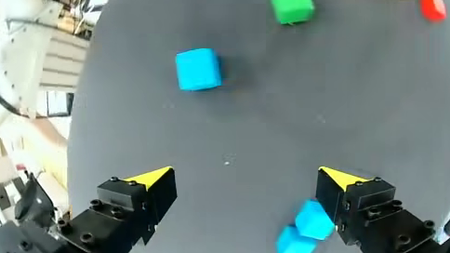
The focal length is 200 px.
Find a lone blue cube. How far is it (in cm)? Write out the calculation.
Position in the image: (198, 68)
Edge pixels: (196, 48), (200, 89)
Apparent span = √((200 − 196)² + (89 − 48)²) = 41 px
Physical span ≈ 3.3 cm
Depth = focal length × physical span / apparent span = 200 × 3.3 / 41 = 16.1 cm
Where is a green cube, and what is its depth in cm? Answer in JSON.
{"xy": [293, 1], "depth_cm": 15.2}
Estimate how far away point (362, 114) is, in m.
0.179
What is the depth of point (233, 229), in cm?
18.3
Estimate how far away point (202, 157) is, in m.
0.182
